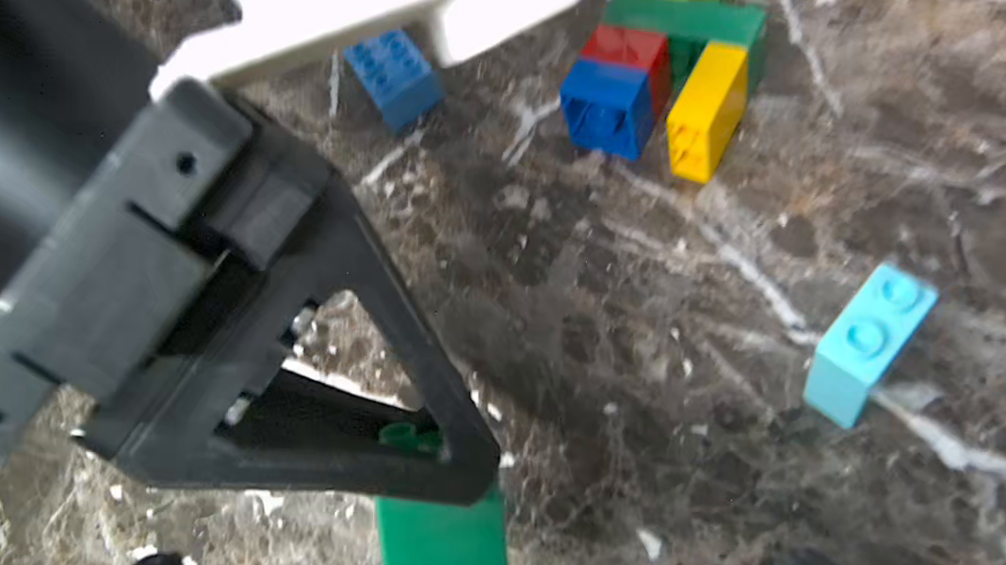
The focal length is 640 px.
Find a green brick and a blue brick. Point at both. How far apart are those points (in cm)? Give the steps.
Green brick: at (443, 542), depth ≈ 16.0 cm
Blue brick: at (864, 342), depth ≈ 16.9 cm
Offset in the image plane ≈ 12.1 cm
Depth offset = 16.9 − 16.0 = 0.9 cm
Total distance = √(offset in the image plane² + depth offset²) = √(12.1² + 0.9²) = 12.1 cm
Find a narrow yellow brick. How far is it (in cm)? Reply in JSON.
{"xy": [706, 111], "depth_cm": 23.3}
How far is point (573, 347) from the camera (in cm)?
23.7
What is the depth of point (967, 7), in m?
0.258
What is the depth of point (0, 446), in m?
0.096
